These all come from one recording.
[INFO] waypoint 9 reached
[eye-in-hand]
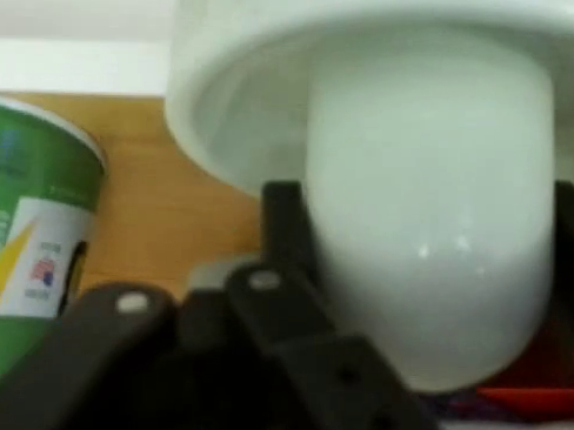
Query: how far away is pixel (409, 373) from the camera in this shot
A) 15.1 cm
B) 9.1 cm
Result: A
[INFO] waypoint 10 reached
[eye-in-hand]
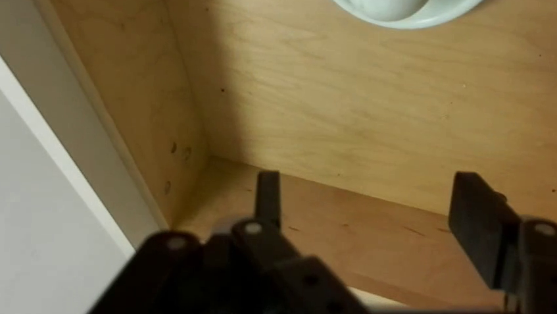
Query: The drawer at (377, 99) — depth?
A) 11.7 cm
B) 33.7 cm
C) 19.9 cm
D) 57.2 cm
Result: B
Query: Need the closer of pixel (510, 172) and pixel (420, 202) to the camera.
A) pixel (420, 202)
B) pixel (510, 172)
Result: B
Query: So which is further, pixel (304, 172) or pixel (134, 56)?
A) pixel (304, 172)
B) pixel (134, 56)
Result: A
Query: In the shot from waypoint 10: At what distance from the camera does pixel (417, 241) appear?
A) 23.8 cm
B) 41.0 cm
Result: B
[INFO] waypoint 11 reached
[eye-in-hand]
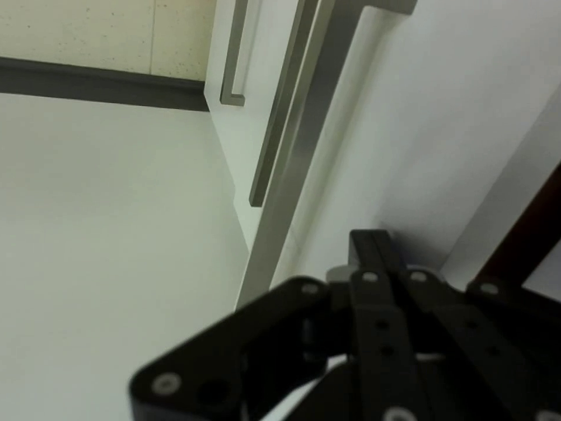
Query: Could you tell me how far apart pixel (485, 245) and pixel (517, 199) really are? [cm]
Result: 2.0 cm
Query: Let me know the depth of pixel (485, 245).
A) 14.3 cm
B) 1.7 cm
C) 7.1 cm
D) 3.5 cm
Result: A
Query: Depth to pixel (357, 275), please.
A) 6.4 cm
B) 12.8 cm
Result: B
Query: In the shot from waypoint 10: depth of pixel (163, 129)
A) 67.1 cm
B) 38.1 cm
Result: B
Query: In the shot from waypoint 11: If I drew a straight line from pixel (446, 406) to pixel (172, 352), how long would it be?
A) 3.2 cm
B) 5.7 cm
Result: B
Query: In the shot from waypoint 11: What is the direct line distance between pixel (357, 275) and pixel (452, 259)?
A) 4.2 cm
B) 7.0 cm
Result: A
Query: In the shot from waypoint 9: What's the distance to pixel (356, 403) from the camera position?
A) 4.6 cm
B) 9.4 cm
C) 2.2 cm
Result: B
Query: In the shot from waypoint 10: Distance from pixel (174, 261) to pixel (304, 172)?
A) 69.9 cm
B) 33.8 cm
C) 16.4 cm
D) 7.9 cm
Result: B
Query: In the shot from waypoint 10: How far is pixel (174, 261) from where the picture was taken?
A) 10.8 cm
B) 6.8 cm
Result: A
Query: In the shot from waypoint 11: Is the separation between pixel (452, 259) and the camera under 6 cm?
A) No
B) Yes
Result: A
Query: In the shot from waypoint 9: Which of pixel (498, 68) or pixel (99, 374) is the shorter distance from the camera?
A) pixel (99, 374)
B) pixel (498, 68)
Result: A
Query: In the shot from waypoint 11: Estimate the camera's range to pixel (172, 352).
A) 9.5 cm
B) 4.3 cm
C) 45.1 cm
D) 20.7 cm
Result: A
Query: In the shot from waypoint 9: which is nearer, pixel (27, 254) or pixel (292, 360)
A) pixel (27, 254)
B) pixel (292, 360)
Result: B
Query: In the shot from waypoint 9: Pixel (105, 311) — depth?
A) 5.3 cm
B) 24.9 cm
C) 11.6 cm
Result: C
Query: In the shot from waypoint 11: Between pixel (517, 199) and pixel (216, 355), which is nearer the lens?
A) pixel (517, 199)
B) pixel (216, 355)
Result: B
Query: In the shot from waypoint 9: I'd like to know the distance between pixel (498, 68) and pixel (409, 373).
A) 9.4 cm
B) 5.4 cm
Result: B
